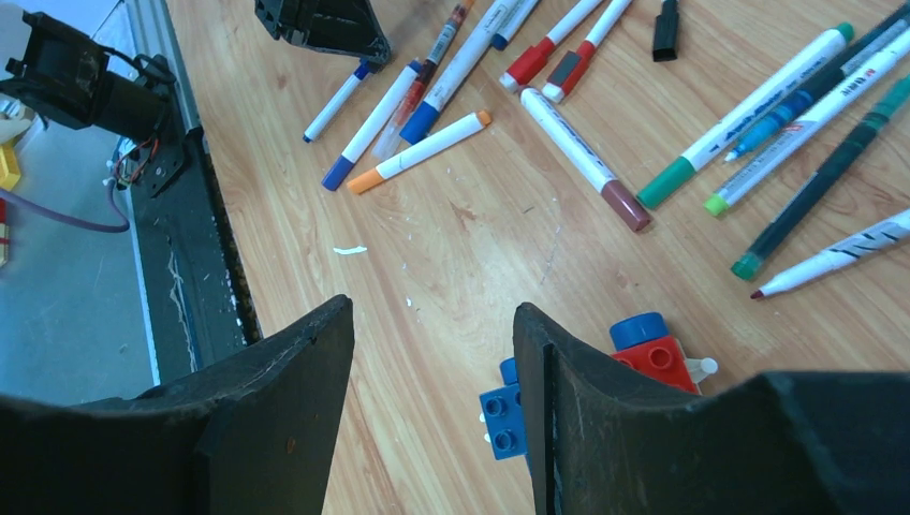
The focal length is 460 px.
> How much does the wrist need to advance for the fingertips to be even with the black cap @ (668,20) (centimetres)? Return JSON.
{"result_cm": 19}
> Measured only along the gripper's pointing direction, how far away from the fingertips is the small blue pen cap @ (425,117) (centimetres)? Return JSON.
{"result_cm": 21}
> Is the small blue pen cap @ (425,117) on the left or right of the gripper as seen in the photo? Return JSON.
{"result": "left"}
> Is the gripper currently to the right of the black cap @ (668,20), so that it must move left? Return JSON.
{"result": false}
